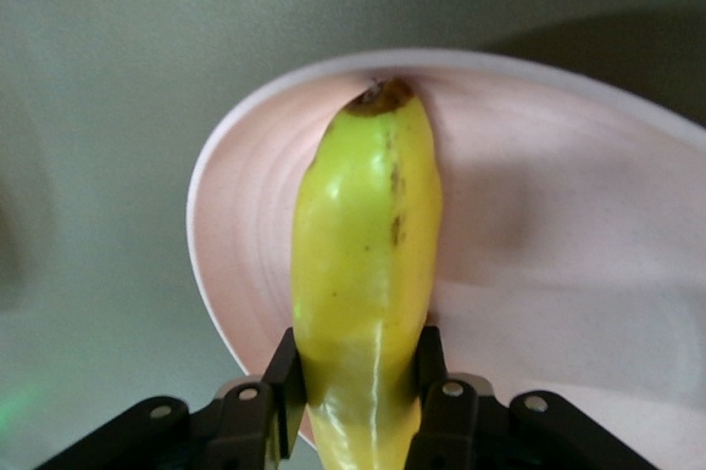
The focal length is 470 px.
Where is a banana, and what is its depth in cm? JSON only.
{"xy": [366, 263], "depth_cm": 11.5}
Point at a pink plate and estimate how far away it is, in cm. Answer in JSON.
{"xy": [573, 239], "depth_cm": 13.0}
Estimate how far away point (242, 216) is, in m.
0.173
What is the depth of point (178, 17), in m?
0.172
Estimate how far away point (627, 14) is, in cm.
10.7
